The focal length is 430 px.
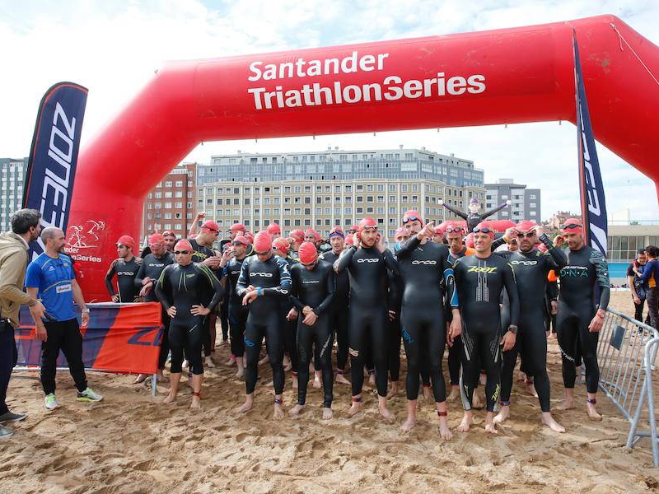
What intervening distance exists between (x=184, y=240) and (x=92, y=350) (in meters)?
2.03

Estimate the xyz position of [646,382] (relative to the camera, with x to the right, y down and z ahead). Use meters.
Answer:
(2.92, 1.25, 3.96)

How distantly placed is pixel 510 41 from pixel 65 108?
6.84 m

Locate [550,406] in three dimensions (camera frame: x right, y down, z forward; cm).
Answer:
(268, 193, 518)

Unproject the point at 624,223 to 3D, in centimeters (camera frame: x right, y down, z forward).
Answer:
(3181, -252, 4616)

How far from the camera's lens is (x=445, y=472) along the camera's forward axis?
144 inches

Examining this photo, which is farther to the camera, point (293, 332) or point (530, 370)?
point (293, 332)

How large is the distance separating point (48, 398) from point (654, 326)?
10.5m

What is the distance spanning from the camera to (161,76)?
291 inches

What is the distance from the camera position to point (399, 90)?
676 cm

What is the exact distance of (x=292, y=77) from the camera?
7.00 metres

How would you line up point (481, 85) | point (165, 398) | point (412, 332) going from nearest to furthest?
point (412, 332)
point (165, 398)
point (481, 85)

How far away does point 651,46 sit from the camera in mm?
6105

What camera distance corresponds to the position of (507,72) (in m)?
6.40

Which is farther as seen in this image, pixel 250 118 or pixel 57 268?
pixel 250 118

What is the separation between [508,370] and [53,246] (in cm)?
539

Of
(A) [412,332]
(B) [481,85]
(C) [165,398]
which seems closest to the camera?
(A) [412,332]

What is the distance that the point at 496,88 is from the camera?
649 cm

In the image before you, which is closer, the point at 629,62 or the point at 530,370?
the point at 530,370

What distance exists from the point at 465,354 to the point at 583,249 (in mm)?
2045

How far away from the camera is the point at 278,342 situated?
16.6 ft

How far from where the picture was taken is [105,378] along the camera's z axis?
6.30 meters

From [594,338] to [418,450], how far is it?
2518mm
